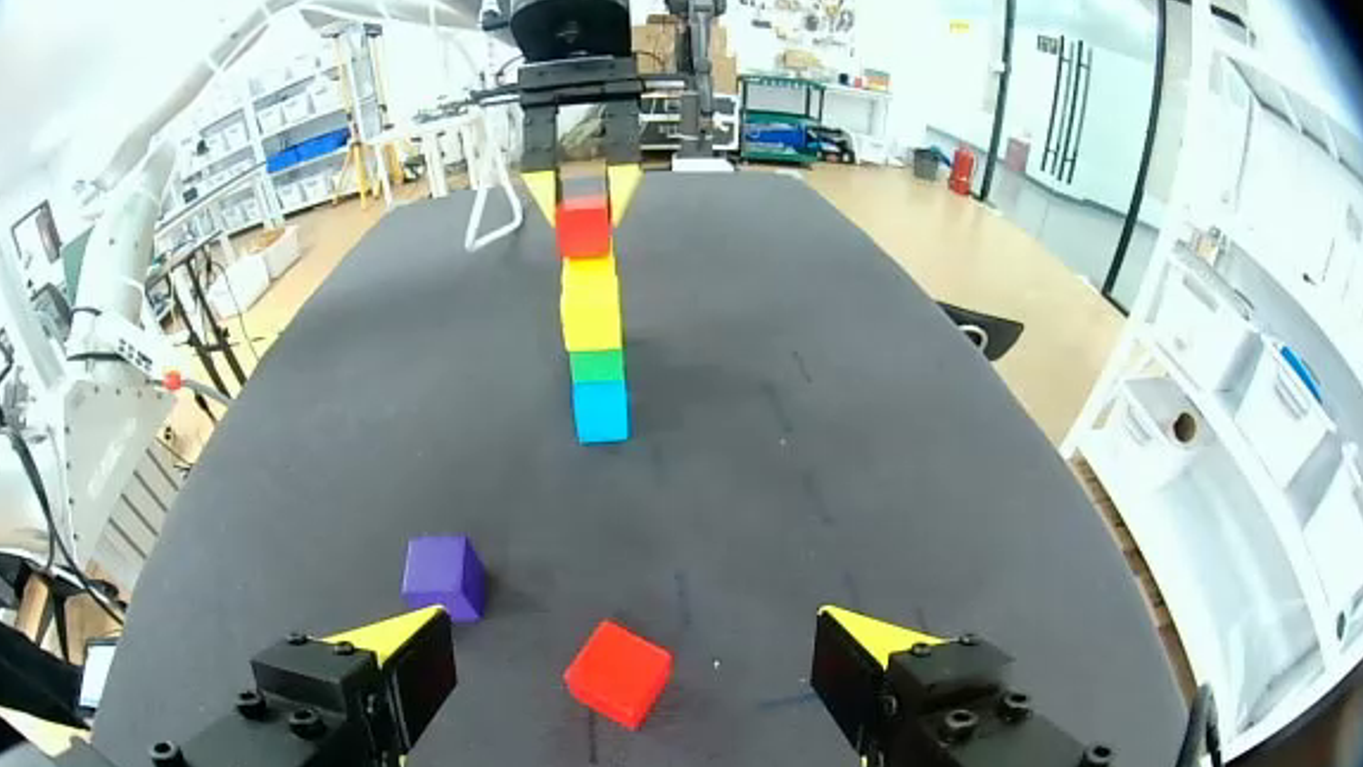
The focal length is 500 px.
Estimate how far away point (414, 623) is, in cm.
9.2
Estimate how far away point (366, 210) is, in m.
3.370
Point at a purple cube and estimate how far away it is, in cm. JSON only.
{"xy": [442, 573], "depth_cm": 20.2}
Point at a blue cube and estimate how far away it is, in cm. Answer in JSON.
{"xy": [601, 421], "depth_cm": 29.2}
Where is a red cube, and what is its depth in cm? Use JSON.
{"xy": [618, 675], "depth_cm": 17.2}
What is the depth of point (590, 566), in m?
0.240
